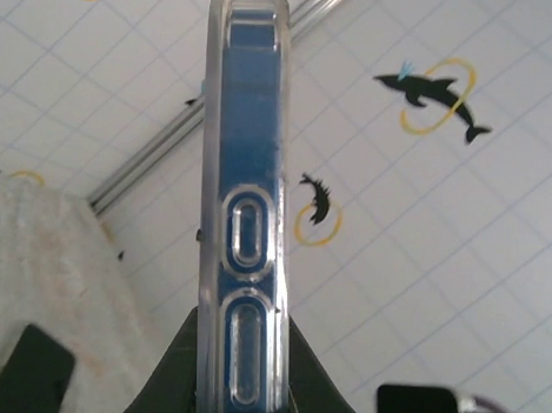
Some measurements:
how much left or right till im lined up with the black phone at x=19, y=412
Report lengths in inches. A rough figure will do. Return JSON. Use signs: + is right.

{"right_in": -7}

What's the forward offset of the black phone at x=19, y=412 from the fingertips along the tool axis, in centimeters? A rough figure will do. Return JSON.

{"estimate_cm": 19}

